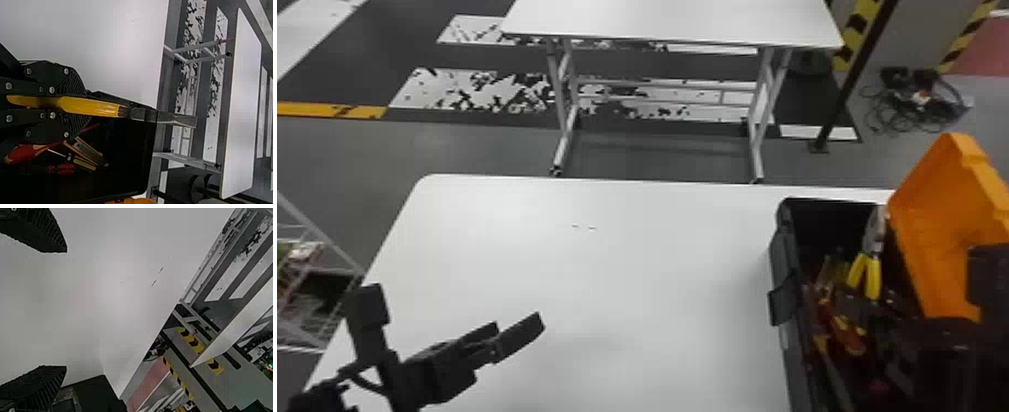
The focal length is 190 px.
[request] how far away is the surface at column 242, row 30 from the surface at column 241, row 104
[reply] The distance of the surface at column 241, row 104 from the surface at column 242, row 30 is about 0.50 m.
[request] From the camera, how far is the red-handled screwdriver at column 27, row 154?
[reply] In camera coordinates, the red-handled screwdriver at column 27, row 154 has a depth of 0.36 m.
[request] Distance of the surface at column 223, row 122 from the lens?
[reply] In camera coordinates, the surface at column 223, row 122 has a depth of 2.77 m.
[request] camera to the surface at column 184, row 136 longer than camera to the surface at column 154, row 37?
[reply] yes
